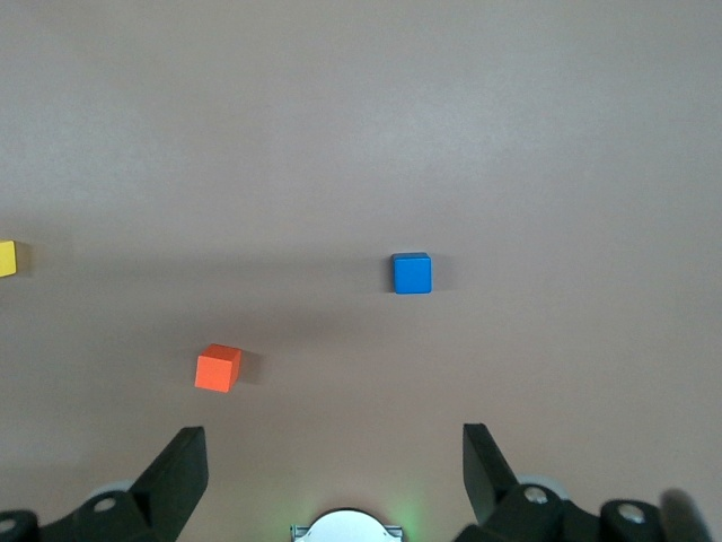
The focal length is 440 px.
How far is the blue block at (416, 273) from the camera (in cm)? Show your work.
Actual span ≈ 5.6 cm
Opposite edges: (390, 273), (432, 273)
Apparent span = 432 − 390 = 42 px
Distance = focal length × actual span / apparent span = 440 × 5.6 / 42 = 58.7 cm
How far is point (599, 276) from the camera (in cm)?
63.5
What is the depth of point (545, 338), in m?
0.656
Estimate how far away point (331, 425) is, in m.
0.692
